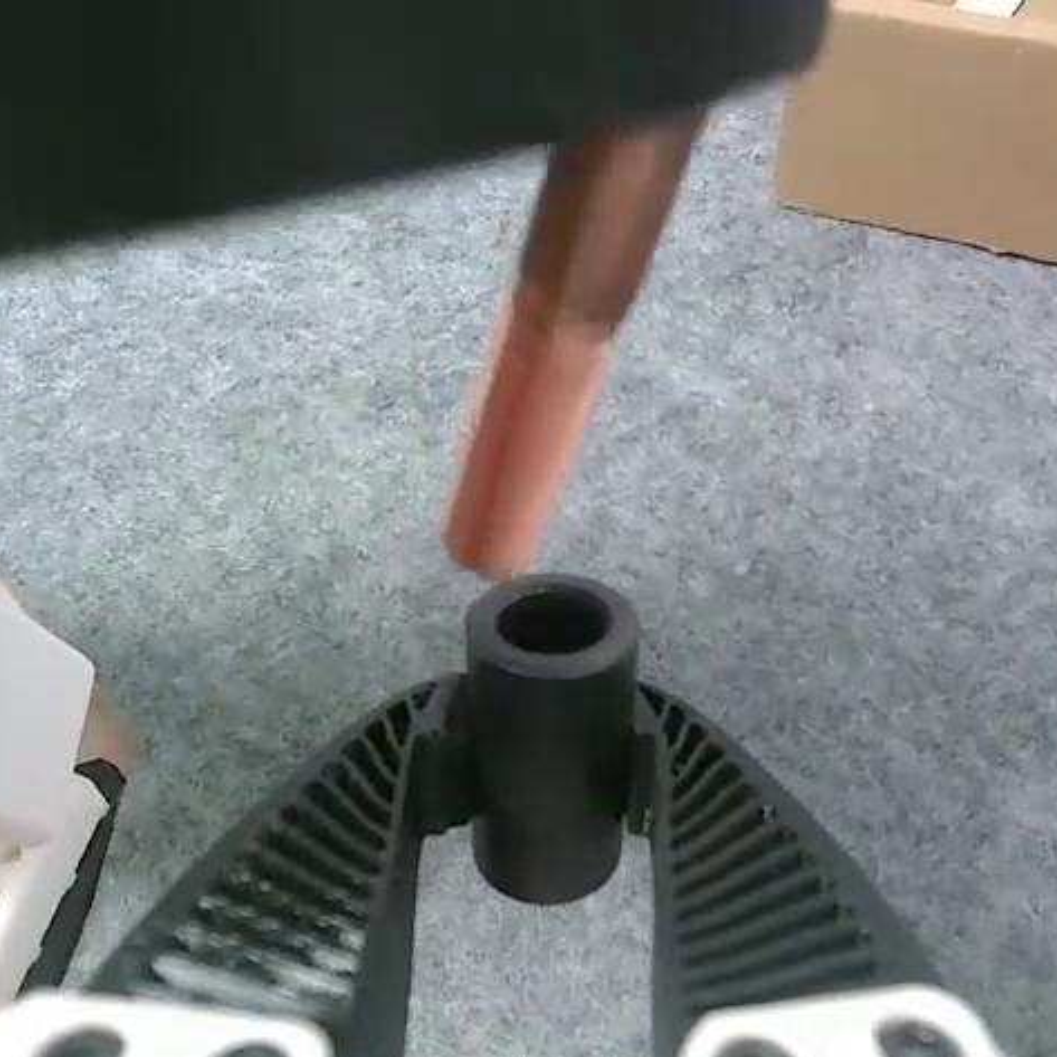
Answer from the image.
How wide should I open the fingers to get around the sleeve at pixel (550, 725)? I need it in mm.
About 19 millimeters
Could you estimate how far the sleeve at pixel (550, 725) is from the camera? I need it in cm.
About 10.8 centimeters
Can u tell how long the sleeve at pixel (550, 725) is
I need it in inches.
About 1.6 inches
